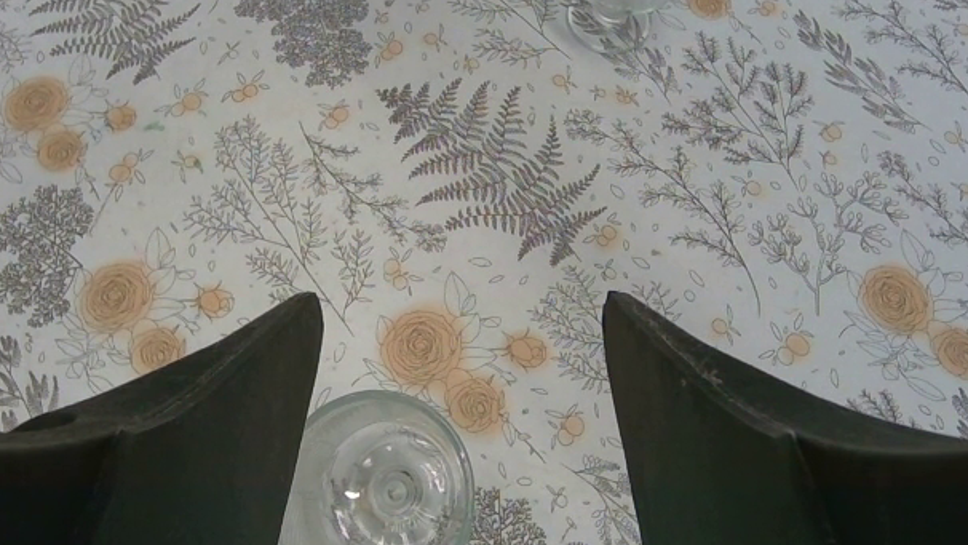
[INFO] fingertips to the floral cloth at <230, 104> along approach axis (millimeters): 227
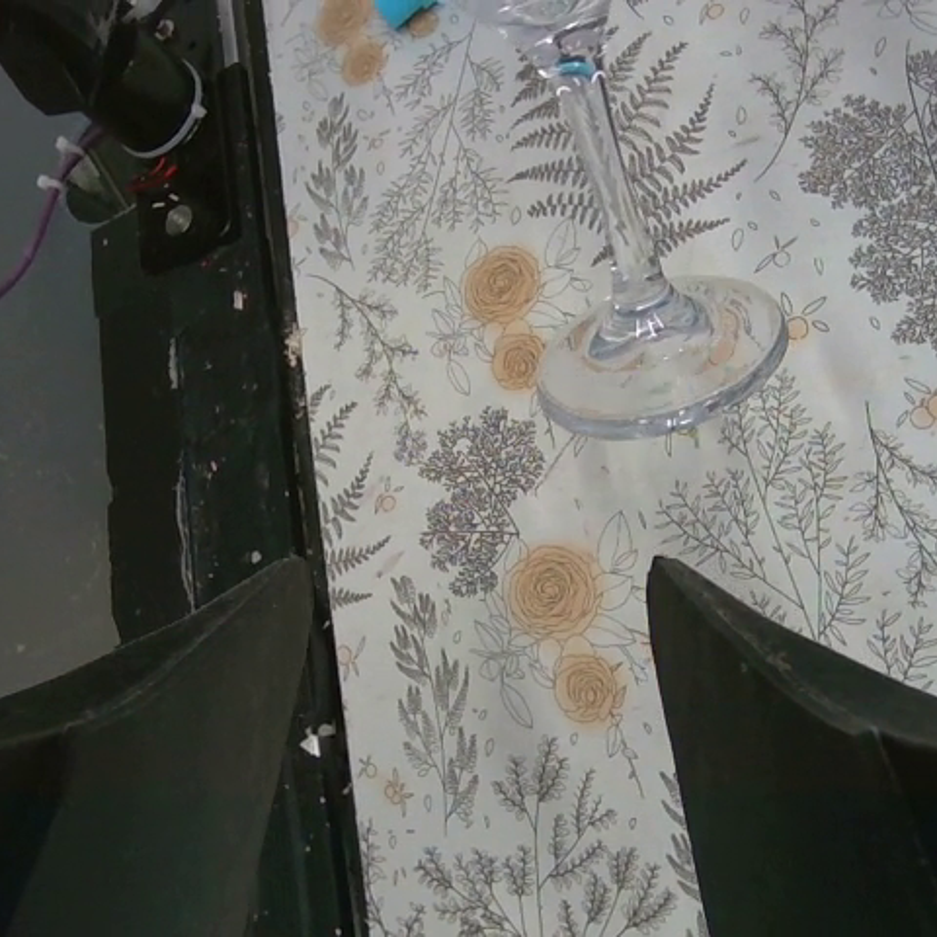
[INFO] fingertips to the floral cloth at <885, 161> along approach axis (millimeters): 214
